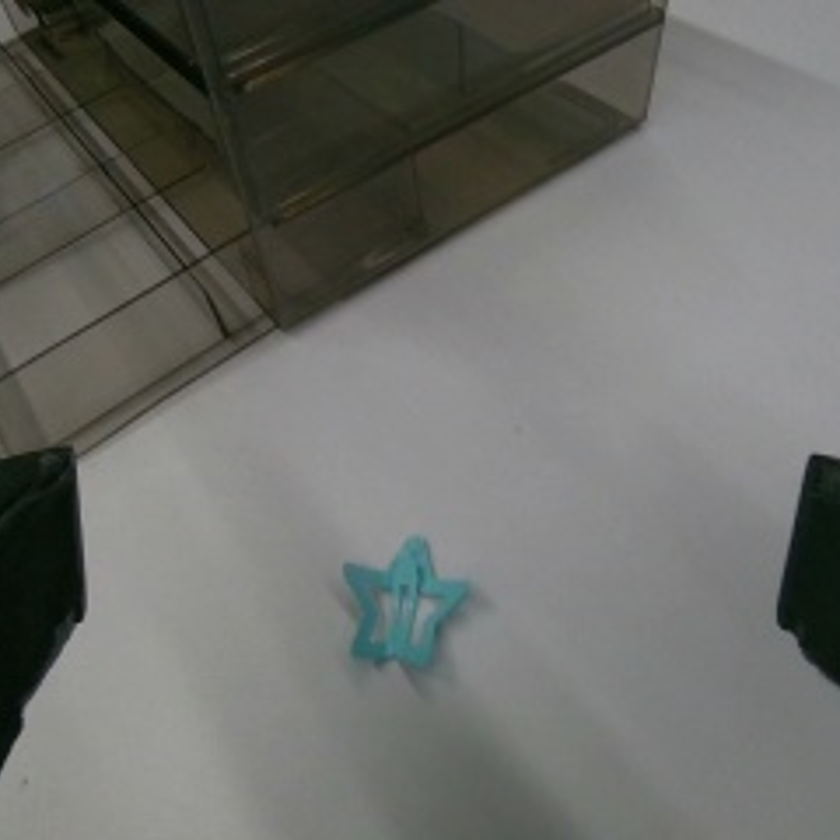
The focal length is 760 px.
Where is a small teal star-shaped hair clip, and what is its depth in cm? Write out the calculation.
Position in the image: (407, 582)
Endpoints: (402, 545), (414, 667)
Size in pixels = √((414 − 402)² + (667 − 545)²) = 123 px
Actual size ≈ 2.5 cm
Distance from the camera = focal length × actual size / size in pixels = 760 × 2.5 / 123 = 15.4 cm
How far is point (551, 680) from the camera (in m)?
0.140
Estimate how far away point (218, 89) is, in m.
0.148
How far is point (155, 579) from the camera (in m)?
0.167
